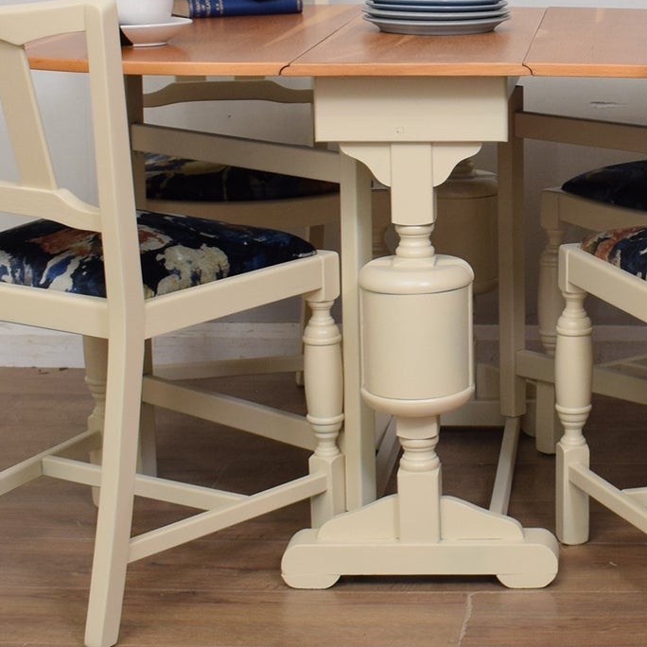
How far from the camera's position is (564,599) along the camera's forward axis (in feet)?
7.29

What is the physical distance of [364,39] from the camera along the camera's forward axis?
7.54 feet

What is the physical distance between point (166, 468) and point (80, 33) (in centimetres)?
89

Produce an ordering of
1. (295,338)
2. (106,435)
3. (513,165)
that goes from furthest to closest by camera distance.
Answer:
(295,338) → (513,165) → (106,435)

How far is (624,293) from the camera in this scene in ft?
6.94

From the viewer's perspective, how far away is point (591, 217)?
2.65m

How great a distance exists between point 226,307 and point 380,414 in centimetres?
77

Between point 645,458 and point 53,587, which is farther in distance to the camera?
point 645,458

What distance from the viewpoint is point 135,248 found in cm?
199

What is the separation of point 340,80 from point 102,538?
2.43 ft

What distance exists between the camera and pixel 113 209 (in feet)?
6.38

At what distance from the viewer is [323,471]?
7.78 feet

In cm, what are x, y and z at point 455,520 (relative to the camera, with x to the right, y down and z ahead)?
(21, 31, 228)

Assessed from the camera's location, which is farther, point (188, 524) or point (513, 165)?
point (513, 165)

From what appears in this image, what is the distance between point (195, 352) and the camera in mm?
3567

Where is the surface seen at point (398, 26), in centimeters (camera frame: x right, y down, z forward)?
(12, -48, 230)

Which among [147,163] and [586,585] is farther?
[147,163]

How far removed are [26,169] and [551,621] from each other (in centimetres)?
101

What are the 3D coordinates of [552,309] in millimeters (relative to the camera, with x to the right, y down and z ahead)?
(454, -27, 2811)

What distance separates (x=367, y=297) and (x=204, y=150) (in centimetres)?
54

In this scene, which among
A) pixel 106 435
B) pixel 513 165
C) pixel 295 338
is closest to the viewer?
pixel 106 435

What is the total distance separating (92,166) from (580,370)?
162cm

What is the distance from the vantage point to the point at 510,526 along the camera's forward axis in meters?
2.27
